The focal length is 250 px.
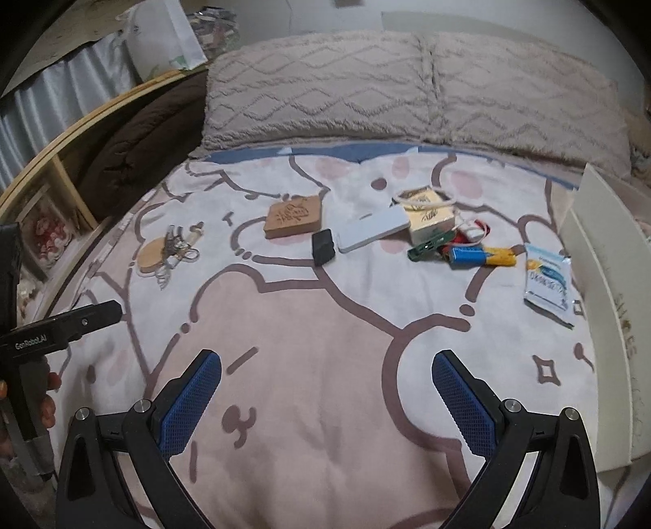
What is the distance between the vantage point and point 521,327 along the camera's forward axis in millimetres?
167

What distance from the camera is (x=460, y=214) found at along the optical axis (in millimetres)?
262

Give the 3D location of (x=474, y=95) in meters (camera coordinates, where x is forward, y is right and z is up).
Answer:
(0.403, 0.352, 0.445)

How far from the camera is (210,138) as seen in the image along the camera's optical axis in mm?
588

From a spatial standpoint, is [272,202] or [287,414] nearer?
[287,414]

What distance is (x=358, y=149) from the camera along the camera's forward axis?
41.7 centimetres

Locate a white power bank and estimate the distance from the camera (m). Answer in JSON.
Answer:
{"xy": [372, 231], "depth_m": 0.266}

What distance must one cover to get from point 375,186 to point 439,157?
0.364ft

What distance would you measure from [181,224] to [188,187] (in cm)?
12.1

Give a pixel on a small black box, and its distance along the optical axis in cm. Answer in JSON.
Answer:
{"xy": [323, 246], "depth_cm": 25.7}

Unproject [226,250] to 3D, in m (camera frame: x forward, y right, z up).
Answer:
(0.311, -0.134, 0.039)

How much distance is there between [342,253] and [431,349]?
0.464ft

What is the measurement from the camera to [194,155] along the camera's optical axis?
0.607 m

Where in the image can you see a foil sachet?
(546, 283)

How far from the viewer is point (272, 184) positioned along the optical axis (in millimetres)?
395

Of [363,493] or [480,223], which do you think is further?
[480,223]

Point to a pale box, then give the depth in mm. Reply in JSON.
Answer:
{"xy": [431, 217], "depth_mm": 246}

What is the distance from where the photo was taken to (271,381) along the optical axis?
18.9cm

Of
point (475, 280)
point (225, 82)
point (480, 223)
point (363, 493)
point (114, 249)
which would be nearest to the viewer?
point (363, 493)

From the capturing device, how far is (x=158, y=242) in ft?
1.083

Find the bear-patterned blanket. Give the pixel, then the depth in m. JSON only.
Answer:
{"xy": [309, 333], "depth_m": 0.214}

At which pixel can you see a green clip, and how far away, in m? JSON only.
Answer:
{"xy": [429, 246], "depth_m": 0.231}

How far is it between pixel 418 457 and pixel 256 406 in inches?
5.01
